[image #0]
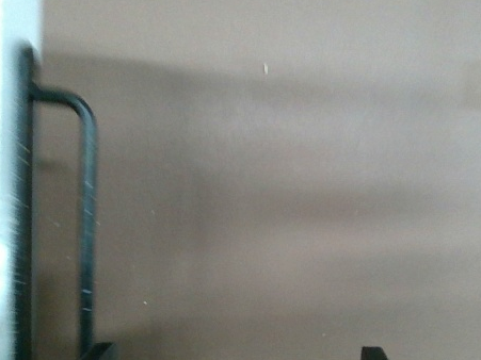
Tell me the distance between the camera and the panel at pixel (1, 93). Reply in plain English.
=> The panel at pixel (1, 93) lies at roughly 194 millimeters from the camera.
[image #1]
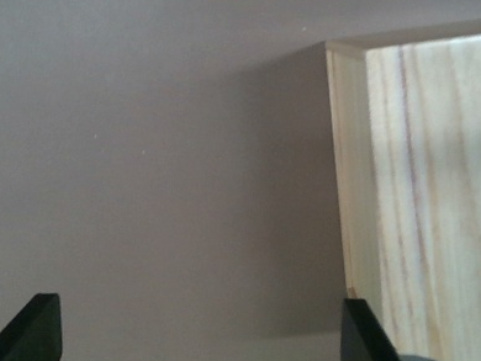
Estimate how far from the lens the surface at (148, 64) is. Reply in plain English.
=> The depth of the surface at (148, 64) is 595 millimeters.
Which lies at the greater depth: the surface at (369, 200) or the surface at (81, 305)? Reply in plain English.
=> Of the surface at (369, 200) and the surface at (81, 305), the one sitting further away is the surface at (81, 305).
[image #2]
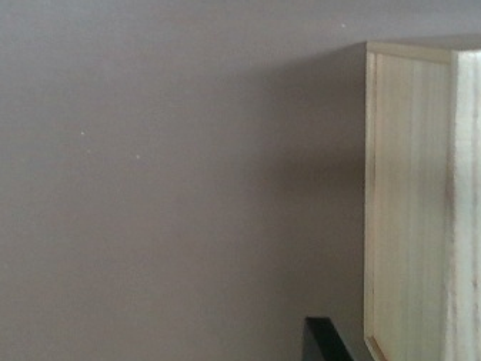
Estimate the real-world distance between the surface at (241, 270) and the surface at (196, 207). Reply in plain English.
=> The actual distance between the surface at (241, 270) and the surface at (196, 207) is close to 92 millimeters.
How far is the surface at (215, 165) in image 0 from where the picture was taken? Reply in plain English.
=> From where the picture was taken, the surface at (215, 165) in image 0 is about 375 millimeters away.
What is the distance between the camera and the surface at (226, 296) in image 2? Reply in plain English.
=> The surface at (226, 296) in image 2 has a depth from the camera of 661 millimeters.
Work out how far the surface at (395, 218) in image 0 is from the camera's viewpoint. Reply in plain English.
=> Seen from the camera, the surface at (395, 218) in image 0 lies at a depth of 410 millimeters.
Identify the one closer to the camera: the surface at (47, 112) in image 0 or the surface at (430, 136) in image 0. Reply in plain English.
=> Between the surface at (47, 112) in image 0 and the surface at (430, 136) in image 0, the one more in the foreground is the surface at (47, 112) in image 0.
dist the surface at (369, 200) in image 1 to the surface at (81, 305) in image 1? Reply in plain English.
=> The actual distance between the surface at (369, 200) in image 1 and the surface at (81, 305) in image 1 is close to 464 millimeters.
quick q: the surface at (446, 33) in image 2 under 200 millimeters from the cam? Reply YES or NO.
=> NO
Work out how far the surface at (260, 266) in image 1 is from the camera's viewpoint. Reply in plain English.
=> Judging by eye, the surface at (260, 266) in image 1 is 681 millimeters from the camera.
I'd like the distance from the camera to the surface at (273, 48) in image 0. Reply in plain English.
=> The distance from the camera to the surface at (273, 48) in image 0 is 387 millimeters.
